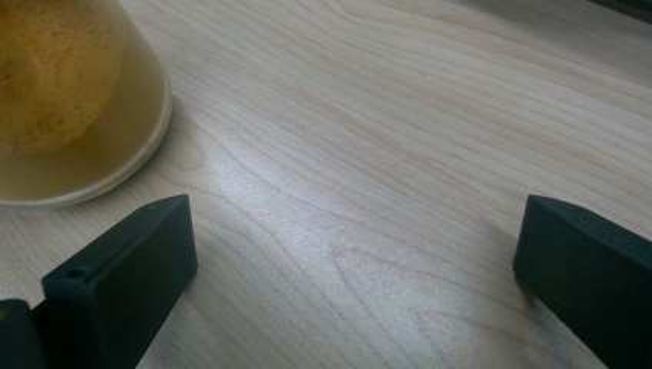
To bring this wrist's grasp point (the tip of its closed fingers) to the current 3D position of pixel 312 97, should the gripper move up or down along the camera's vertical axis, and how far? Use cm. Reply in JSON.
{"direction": "up", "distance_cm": 4.1}

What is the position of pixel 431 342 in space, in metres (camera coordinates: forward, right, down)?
(0.092, 0.029, 0.044)

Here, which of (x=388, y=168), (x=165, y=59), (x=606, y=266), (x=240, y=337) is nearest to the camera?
(x=606, y=266)

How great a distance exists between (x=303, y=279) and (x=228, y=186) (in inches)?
1.62

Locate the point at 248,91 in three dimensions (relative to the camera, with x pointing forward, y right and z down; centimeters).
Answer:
(13.5, -3.1, -3.8)

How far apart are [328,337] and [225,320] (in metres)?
0.03

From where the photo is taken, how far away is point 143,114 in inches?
4.28

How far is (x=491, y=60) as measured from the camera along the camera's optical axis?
5.62 inches

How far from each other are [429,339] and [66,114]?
0.12 meters

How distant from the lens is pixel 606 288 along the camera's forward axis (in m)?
0.06

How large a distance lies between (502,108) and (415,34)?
51mm

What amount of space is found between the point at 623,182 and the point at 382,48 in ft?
0.34

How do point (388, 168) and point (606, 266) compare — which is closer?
point (606, 266)

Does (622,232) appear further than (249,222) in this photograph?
No

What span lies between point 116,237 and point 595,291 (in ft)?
0.31

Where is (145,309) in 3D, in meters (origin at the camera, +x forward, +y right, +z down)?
(0.065, -0.035, 0.025)

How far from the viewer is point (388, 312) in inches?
3.78

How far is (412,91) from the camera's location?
135mm

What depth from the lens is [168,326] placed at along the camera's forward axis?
92 mm

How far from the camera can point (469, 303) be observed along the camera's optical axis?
0.318 feet

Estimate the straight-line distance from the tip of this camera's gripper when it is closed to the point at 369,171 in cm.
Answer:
1.4

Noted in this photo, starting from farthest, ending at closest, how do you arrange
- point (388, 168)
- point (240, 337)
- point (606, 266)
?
point (388, 168), point (240, 337), point (606, 266)

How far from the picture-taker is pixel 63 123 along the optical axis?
0.289ft

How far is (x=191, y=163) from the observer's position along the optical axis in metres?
0.12

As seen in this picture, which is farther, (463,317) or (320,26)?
(320,26)

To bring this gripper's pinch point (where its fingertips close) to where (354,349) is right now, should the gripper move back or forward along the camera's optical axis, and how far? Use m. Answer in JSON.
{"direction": "back", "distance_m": 0.021}

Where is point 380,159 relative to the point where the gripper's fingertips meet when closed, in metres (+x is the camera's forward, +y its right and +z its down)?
(0.008, 0.011, -0.016)
